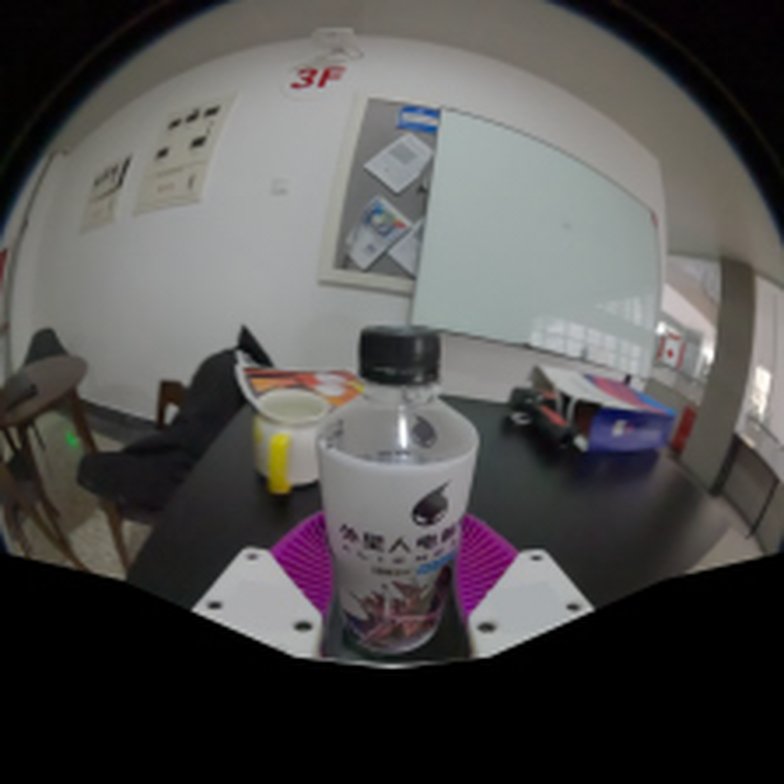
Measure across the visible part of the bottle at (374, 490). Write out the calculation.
Actual span ≈ 4.9 cm
Opposite edges: (323, 490), (467, 490)
Span in pixels = 467 - 323 = 144 px
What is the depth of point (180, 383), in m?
0.890
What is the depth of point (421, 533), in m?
0.097
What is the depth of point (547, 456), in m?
0.497
